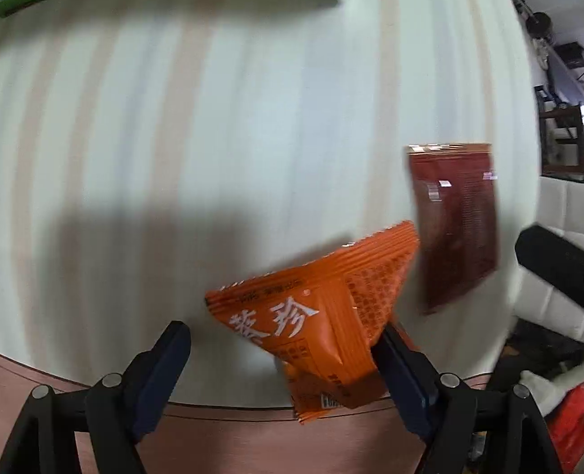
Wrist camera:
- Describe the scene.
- A black gripper is at a shiny orange packet with white markings, above a pale striped surface. A dark reddish-brown packet lies nearby, and part of something green shows at the top. The background on the right is cluttered and blurry.
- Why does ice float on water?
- Ice floats because it is less dense than liquid water.
- What is the distance between the camera and the orange snack packet at pixel x=313, y=330? Use a full sentence.
- Along the camera's viewing axis, the orange snack packet at pixel x=313, y=330 is 10 centimetres out.
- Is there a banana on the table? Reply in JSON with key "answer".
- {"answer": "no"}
- Does the camera see the spot at pixel x=465, y=255 from a shorter distance than the spot at pixel x=212, y=216?
- no
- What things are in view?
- Orange packet, dark red packet, black gripper, striped surface, green object
- Range to the striped worktop at pixel x=142, y=145? Use a full sentence.
- From where the picture was taken, the striped worktop at pixel x=142, y=145 is about 11 centimetres away.
